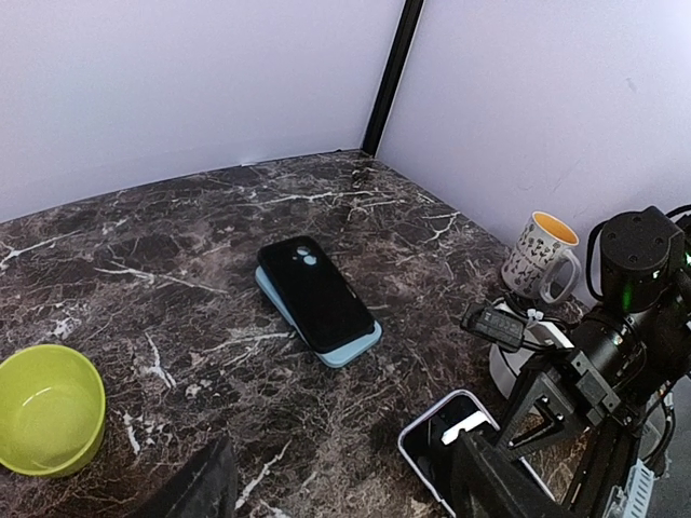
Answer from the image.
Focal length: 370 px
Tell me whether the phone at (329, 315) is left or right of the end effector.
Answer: To grasp the phone at (329, 315), the jaws have to slide left.
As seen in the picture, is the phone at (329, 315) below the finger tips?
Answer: No.
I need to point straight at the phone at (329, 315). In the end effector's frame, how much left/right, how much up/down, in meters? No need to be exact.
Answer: To line the gripper up with the phone at (329, 315) in its own frame, it should move 0.01 m to the left and 0.12 m down.
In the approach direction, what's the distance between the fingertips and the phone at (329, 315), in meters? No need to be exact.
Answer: The forward distance from the fingertips along the gripper's axis to the phone at (329, 315) is 0.26 m.
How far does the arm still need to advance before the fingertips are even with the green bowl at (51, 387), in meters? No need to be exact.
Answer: The forward offset of the green bowl at (51, 387) from the gripper's fingertips along the tool axis is 0.11 m.
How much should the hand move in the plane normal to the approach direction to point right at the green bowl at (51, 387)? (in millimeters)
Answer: The alignment correction needed for the green bowl at (51, 387) in the tool frame is 248 mm to the left and 110 mm down.
